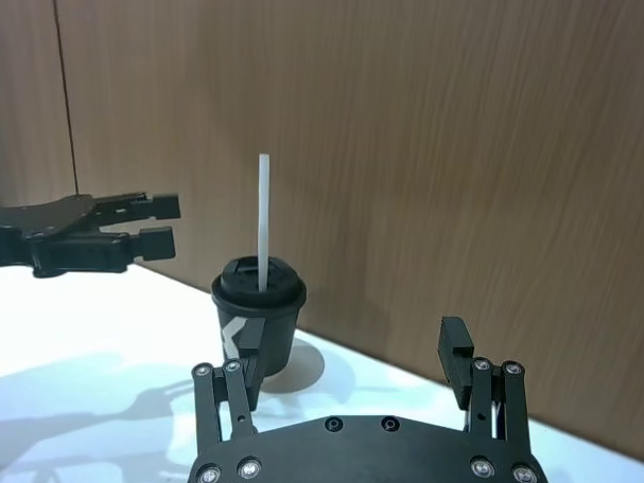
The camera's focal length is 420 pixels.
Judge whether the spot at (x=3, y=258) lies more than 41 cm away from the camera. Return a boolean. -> False
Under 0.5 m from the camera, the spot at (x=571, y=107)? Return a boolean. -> True
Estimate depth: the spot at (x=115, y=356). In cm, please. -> ~44.0 cm.
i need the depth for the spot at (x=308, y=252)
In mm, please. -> ~470 mm.
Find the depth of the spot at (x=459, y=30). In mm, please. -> ~332 mm.
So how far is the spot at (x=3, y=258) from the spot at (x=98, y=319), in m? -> ~0.272 m.
